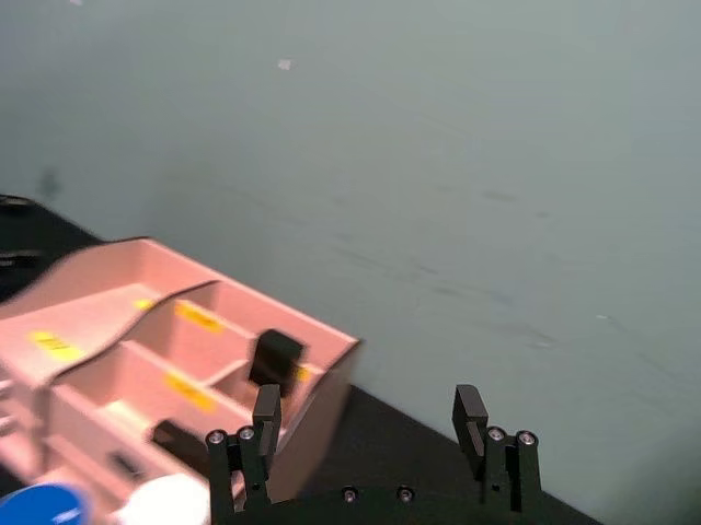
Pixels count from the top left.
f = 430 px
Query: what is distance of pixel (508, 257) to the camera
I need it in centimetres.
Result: From the lens, pixel (508, 257) is about 46.8 centimetres away.
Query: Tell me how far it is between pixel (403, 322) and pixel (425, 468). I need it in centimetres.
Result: Taking depth into account, pixel (403, 322) and pixel (425, 468) are 16.7 centimetres apart.
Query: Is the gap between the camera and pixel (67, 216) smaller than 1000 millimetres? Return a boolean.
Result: true
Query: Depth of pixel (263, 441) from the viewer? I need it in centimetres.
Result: Along the camera's viewing axis, pixel (263, 441) is 13.7 centimetres out.
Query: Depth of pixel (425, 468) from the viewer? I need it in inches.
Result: The camera is separated from pixel (425, 468) by 18.0 inches.
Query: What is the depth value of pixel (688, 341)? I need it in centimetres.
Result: The distance from the camera to pixel (688, 341) is 40.8 centimetres.
